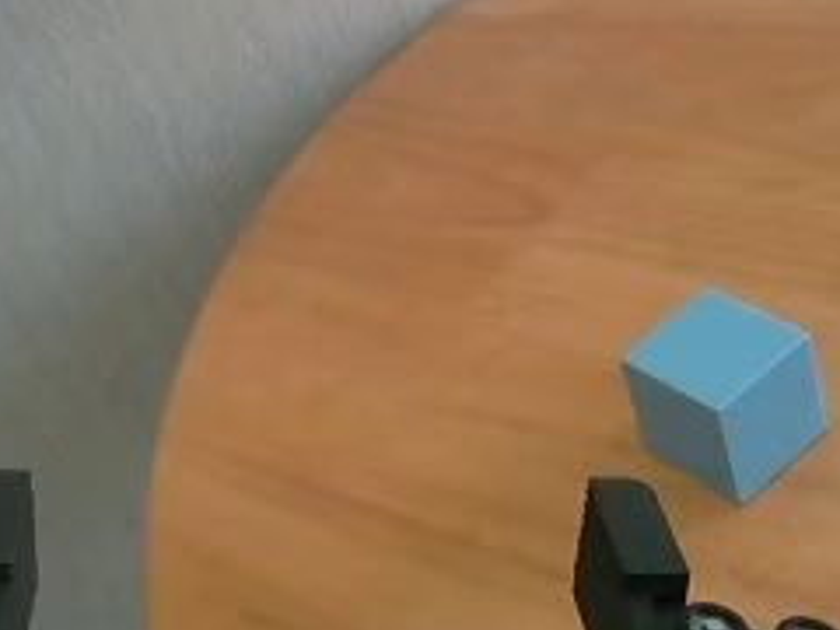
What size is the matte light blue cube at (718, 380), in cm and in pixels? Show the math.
Physical size ≈ 4.2 cm
Endpoints: (663, 325), (796, 458)
Size in the image = √((796 - 663)² + (458 - 325)²) = 188 px
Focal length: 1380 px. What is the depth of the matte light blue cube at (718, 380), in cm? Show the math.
Distance from the camera = focal length × physical size / size in the image = 1380 × 4.2 / 188 = 30.8 cm
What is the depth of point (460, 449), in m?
0.35
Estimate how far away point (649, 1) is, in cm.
50.4
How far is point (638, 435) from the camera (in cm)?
33.7
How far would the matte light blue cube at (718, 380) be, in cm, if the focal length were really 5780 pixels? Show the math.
Distance from the camera = focal length × physical size / size in the image = 5780 × 4.2 / 188 = 129.1 cm
